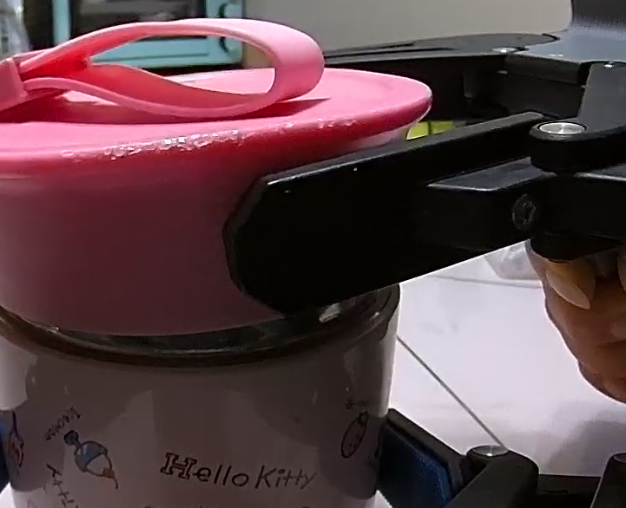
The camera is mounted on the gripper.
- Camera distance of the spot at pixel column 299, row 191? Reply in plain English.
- Approximately 0.087 m.
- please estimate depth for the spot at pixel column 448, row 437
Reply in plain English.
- Close to 0.262 m.
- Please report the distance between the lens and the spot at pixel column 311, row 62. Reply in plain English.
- Approximately 0.107 m.
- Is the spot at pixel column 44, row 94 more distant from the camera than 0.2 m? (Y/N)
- N
